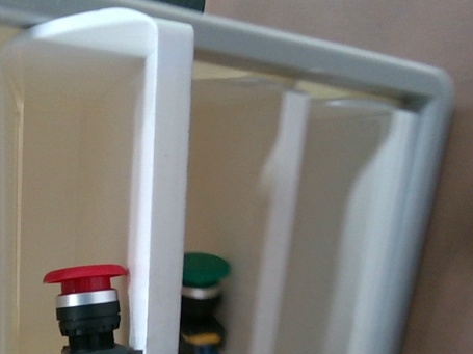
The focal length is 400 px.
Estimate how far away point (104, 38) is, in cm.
13.6
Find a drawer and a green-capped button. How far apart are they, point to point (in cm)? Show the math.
Drawer: at (163, 191), depth ≈ 13.4 cm
Green-capped button: at (206, 275), depth ≈ 23.0 cm
Gap across the image ≈ 4.2 cm
Depth gap = 23.0 − 13.4 = 9.6 cm
Total distance = √(gap across the image² + depth gap²) = √(4.2² + 9.6²) = 10.5 cm
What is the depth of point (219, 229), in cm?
24.4
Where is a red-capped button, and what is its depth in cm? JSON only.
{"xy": [87, 296], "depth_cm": 15.6}
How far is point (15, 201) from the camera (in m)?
0.259
